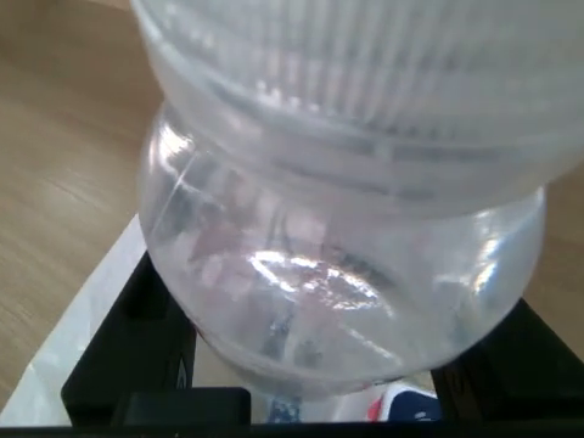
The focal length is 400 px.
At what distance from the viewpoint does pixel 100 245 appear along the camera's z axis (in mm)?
381

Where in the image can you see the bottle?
(344, 243)

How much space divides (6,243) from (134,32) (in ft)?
1.161

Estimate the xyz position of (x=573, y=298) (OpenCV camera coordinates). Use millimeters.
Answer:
(223, 63, 330)

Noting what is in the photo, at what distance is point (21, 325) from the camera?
13.46 inches

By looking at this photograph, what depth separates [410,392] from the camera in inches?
9.47

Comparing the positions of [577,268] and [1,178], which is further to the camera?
[1,178]

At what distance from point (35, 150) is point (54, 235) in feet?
0.446

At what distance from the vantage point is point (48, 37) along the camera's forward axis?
0.583 meters

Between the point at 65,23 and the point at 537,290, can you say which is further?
the point at 65,23

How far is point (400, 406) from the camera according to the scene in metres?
0.237

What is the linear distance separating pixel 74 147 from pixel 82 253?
0.151 metres

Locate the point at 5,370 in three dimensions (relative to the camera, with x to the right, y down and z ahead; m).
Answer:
(-0.246, 0.130, 0.322)

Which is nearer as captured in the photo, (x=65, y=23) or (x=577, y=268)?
(x=577, y=268)

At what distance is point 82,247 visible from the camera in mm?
381

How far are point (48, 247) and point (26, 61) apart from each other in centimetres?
34.4

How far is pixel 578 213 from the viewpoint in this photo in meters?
0.375

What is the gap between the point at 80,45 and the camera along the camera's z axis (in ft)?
1.851
